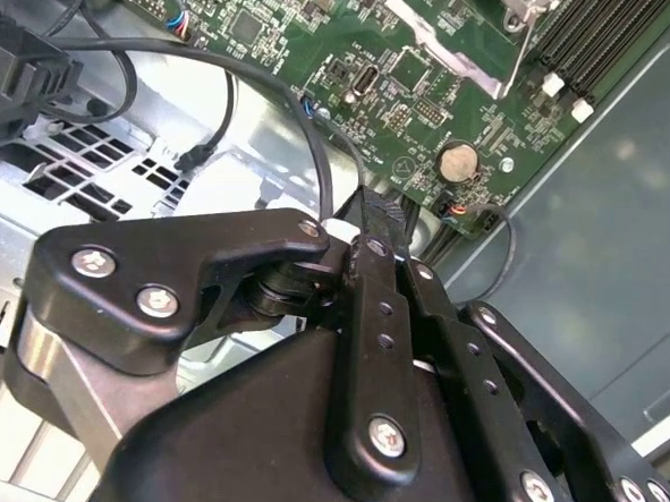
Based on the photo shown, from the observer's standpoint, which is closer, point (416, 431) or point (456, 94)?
point (416, 431)

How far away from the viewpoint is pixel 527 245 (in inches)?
8.65

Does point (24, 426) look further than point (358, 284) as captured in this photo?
Yes

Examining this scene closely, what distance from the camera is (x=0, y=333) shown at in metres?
0.18

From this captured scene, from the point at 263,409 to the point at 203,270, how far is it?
3.0cm

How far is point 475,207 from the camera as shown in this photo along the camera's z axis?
0.23 m

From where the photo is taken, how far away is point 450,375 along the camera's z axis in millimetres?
90

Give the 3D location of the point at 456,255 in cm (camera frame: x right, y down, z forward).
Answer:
(7.3, 0.3, 27.0)

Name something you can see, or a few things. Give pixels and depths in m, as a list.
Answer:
- coin battery [458,162]: 0.232 m

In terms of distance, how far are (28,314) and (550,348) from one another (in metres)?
0.17

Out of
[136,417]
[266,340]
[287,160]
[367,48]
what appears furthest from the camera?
[287,160]

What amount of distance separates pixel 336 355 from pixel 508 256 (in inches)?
6.39

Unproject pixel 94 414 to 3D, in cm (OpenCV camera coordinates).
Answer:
(-3.4, 2.3, 6.4)

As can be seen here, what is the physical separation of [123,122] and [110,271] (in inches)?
7.86

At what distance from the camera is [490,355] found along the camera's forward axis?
9.8cm

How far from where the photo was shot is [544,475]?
0.07m

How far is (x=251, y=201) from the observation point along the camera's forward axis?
159 mm

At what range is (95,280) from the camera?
68 millimetres
